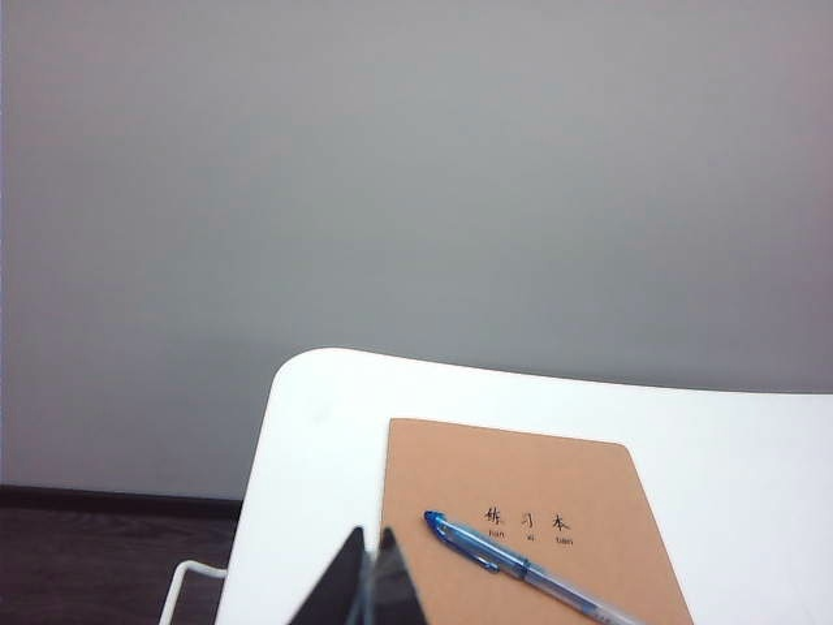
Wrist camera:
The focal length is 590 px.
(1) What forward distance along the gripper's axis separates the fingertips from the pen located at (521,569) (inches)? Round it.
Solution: about 6 in
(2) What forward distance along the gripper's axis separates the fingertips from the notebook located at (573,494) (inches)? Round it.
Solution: about 9 in
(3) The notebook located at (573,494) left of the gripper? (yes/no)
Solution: no
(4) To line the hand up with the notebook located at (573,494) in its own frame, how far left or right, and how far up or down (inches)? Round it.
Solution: 4 in right, 9 in down
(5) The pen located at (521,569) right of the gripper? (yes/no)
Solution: yes
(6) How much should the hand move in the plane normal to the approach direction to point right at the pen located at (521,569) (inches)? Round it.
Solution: 2 in right, 8 in down
